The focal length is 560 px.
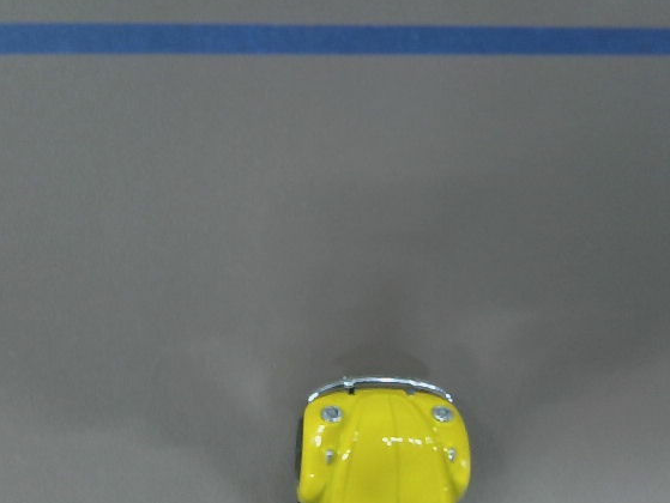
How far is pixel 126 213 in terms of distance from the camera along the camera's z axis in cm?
17.2

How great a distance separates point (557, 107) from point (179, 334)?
0.147 m

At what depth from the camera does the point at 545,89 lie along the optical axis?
19.1 cm

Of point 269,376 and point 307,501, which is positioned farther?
point 269,376

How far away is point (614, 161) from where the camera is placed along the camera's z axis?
7.53 inches

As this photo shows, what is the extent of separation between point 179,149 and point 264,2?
0.057m

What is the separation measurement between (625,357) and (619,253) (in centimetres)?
3.5

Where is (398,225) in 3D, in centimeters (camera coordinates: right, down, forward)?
(2.1, -0.8, 18.0)

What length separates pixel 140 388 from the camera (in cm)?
17.0

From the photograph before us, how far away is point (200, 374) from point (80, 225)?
58 millimetres

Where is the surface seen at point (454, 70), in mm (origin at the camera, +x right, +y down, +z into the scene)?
(41, -62, 188)

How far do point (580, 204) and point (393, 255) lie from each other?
0.223ft

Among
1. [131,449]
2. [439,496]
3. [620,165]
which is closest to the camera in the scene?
[439,496]

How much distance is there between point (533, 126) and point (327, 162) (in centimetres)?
7.2

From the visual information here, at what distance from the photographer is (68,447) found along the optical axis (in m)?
0.167

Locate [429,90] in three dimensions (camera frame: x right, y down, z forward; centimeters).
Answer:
(3.2, -5.4, 18.6)

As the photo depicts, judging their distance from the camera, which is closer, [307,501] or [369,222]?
[307,501]

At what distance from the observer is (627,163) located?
7.55 inches

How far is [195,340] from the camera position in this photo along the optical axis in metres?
0.172

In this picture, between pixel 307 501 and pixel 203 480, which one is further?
pixel 203 480

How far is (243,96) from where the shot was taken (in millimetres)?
179

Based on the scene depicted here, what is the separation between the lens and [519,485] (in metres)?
0.180

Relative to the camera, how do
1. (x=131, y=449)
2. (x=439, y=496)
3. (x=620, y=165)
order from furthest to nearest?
(x=620, y=165) → (x=131, y=449) → (x=439, y=496)
